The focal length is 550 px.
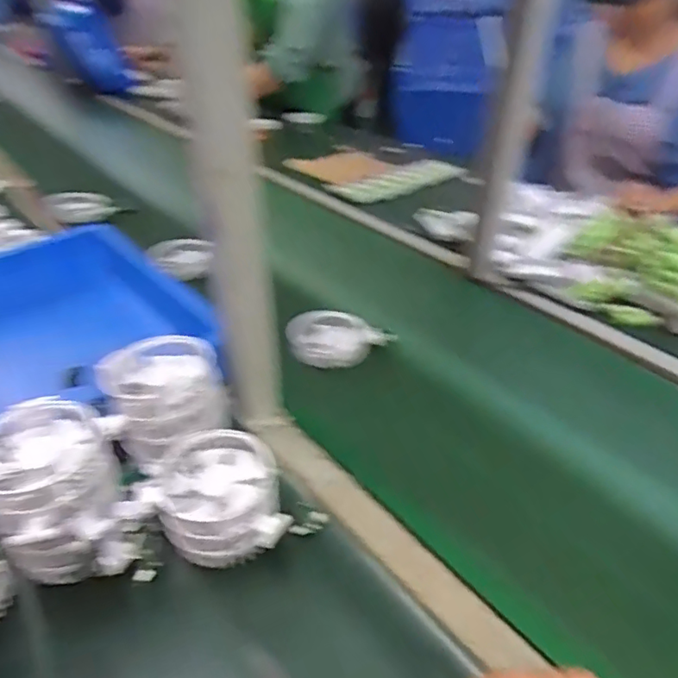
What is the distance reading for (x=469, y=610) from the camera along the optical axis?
0.436 m

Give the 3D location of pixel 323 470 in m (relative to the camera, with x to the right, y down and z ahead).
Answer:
(-0.016, 0.134, 0.556)

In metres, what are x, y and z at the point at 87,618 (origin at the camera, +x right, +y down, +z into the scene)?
(-0.198, 0.220, 0.432)

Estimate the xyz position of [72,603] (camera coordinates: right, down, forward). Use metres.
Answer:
(-0.214, 0.213, 0.441)

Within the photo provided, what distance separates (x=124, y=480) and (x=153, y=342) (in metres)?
0.131

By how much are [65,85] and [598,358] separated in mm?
2340

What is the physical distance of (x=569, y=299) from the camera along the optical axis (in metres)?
0.793

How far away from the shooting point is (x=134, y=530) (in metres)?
0.450

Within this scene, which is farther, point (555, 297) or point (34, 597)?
point (555, 297)

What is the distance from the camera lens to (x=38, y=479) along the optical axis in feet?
1.291

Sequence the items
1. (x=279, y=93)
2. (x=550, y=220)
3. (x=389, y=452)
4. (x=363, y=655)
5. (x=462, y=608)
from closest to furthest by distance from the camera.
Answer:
(x=363, y=655), (x=462, y=608), (x=389, y=452), (x=550, y=220), (x=279, y=93)

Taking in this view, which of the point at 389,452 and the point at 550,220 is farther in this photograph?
the point at 550,220

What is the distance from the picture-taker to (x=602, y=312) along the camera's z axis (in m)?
0.773

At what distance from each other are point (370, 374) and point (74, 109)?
2.075 metres

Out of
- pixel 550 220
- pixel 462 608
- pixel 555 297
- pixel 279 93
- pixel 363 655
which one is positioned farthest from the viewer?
pixel 279 93

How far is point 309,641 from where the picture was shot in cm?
40.7

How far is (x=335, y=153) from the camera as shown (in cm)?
141.7

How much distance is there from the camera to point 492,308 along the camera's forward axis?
825mm

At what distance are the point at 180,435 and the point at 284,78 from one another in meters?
1.363

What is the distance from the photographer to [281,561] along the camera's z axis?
47.1 centimetres

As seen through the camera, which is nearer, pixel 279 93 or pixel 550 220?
pixel 550 220

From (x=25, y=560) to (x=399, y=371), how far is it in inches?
16.94

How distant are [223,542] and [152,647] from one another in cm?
8.9
